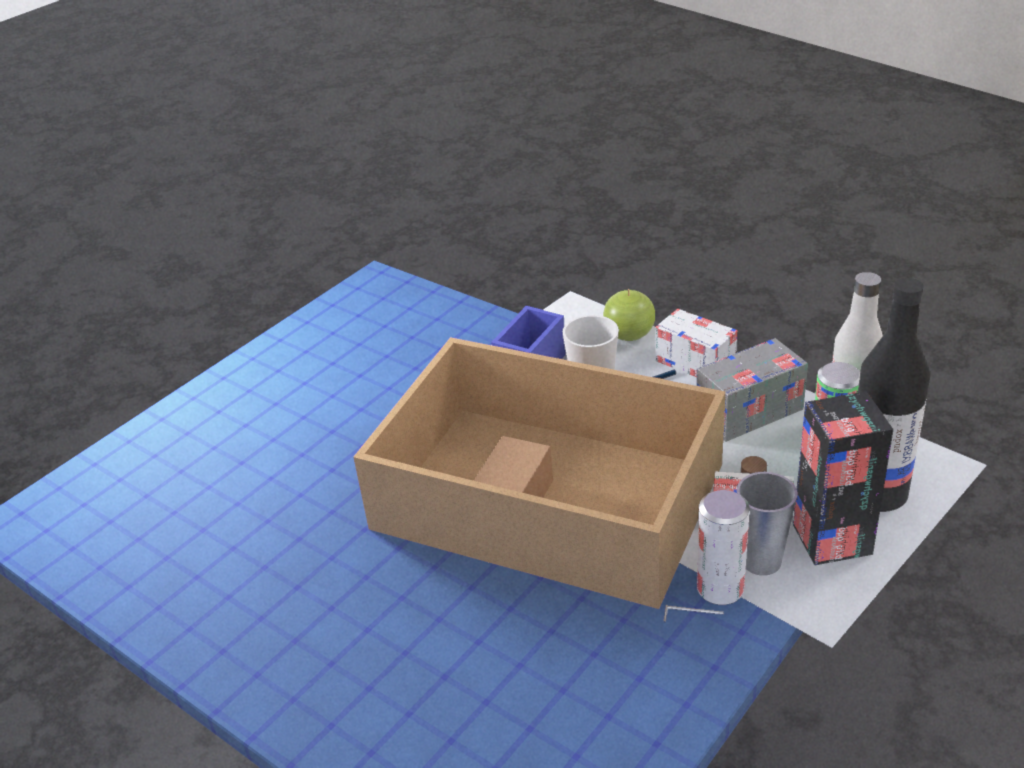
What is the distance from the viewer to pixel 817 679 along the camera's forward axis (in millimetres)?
1963

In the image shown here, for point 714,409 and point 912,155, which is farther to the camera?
point 912,155

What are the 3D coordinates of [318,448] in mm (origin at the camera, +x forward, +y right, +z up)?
(1558, -266, -89)

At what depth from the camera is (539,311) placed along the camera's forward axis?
165.9 centimetres

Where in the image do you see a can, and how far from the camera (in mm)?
[722,546], 1220 mm

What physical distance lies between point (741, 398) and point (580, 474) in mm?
231

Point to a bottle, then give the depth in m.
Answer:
[899, 387], 1.265 m

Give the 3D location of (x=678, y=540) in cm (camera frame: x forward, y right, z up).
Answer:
(130.8, 19.2, -18.0)

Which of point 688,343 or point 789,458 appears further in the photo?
point 688,343

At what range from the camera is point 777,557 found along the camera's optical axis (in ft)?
4.246

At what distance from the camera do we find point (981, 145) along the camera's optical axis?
3.487m

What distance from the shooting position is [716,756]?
185.8 cm

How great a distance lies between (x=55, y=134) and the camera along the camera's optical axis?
410.6 cm

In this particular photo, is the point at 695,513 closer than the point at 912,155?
Yes

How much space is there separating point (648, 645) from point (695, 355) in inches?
19.40

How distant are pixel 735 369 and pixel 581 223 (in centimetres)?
185.5

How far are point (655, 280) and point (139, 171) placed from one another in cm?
186.2

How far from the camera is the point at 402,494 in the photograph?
4.439 feet

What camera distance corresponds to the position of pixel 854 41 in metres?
4.090
